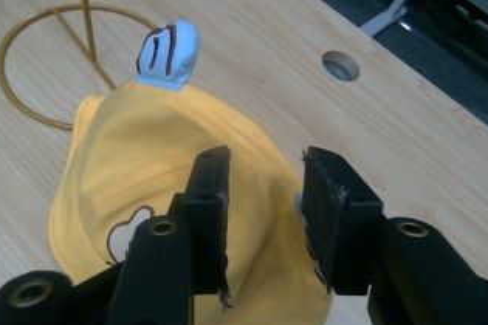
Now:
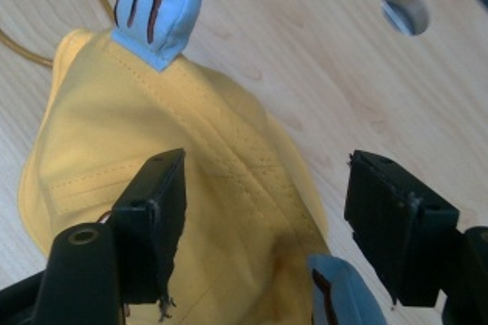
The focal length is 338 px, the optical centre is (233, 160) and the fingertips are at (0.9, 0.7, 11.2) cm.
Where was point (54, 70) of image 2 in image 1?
[75, 126]
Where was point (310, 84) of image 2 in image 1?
[277, 123]
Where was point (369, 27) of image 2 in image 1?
[315, 78]
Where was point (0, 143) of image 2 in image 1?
[27, 191]
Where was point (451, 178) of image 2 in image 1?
[405, 184]
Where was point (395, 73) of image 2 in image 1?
[343, 109]
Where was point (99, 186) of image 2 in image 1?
[133, 185]
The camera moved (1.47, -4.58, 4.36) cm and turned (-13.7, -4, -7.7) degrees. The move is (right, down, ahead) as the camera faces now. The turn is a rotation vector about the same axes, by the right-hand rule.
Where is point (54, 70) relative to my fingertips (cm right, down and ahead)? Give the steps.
Same point in image 1: (75, 126)
Lens distortion: small
Corrected for the turn = (75, 126) rotated by (13.7, 4, 7.7) degrees = (106, 23)
Shift in x = 106 - 54 = 52 px
Pixels from centre = 106 - 233 = -127 px
Depth = (focal length * move right - pixels from centre * move ahead) / shift = (338 * 1.47 - (-127) * 4.36) / 52 = (496.86 - (-553.72)) / 52 = 1050.58 / 52 = 20.2 cm
Right of the camera = (x - centre x) * depth / focal length = (54 - 233) * 20.2 / 338 = -10.7 cm
Down from the camera = (y - centre y) * depth / focal length = (70 - 160) * 20.2 / 338 = -5.4 cm
Offset = (right, down, depth) - fingertips = (-10.7, -5.4, 20.2) - (0.9, 0.7, 11.2) = (-11.6, -6.1, 9.0) cm
Is that point where the fingertips would close? no
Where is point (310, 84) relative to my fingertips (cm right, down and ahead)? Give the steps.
Same point in image 1: (277, 123)
Lens distortion: small
Corrected for the turn = (277, 123) rotated by (13.7, 4, 7.7) degrees = (315, 45)
Shift in y = 45 - 84 = -39 px
Pixels from centre = 45 - 160 = -115 px
Depth = (focal length * move down - pixels from centre * move ahead) / shift = (338 * (-4.58) - (-115) * 4.36) / (-39) = (-1548.04 - (-501.4)) / (-39) = -1046.64 / (-39) = 26.8 cm
Right of the camera = (x - centre x) * depth / focal length = (310 - 233) * 26.8 / 338 = 6.1 cm
Down from the camera = (y - centre y) * depth / focal length = (84 - 160) * 26.8 / 338 = -6.0 cm
Offset = (right, down, depth) - fingertips = (6.1, -6.0, 26.8) - (0.9, 0.7, 11.2) = (5.2, -6.7, 15.6) cm
Is that point where the fingertips would close? no
